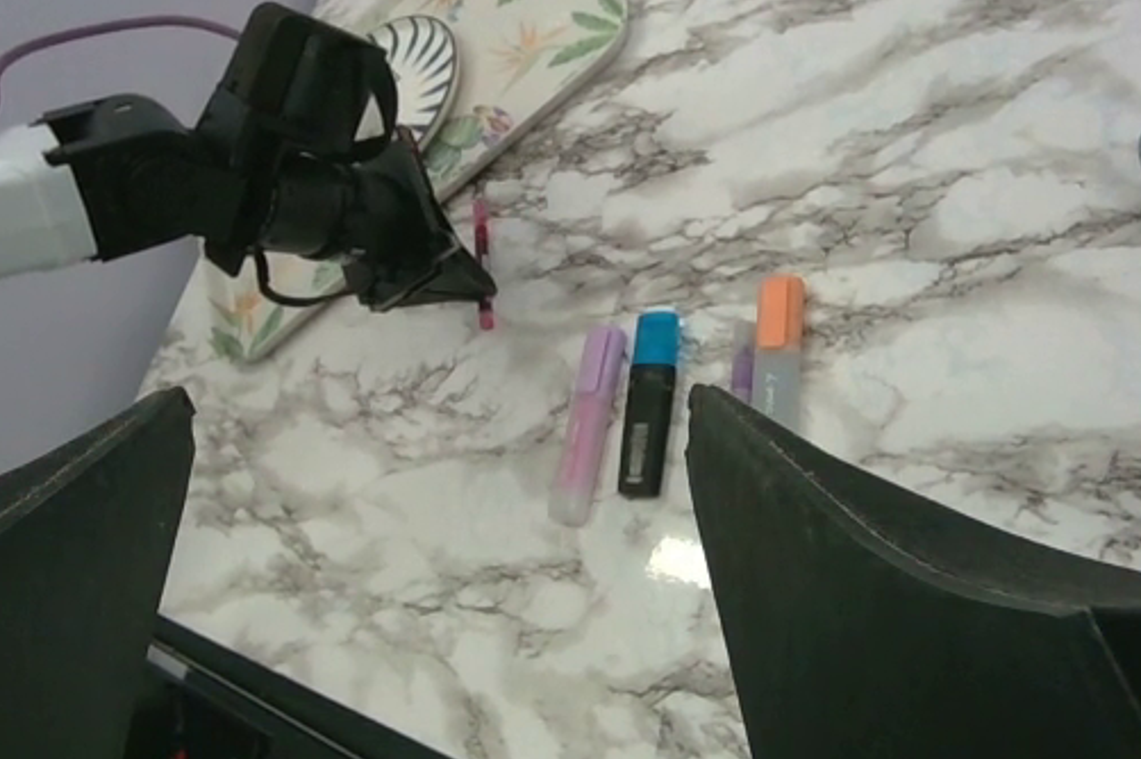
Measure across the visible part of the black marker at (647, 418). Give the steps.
True span ≈ 10.6 cm
Edge pixels: (640, 495), (658, 310)
Span in the image = √((658 − 640)² + (495 − 310)²) = 186 px
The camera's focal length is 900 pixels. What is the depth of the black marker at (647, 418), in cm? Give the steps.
Depth = focal length × true span ÷ span in the image = 900 × 10.6 ÷ 186 = 51.3 cm
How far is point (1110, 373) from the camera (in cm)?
37.6
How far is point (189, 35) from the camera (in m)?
0.93
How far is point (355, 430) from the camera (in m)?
0.65
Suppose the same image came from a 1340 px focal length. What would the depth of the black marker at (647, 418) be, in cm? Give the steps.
Depth = focal length × true span ÷ span in the image = 1340 × 10.6 ÷ 186 = 76.4 cm
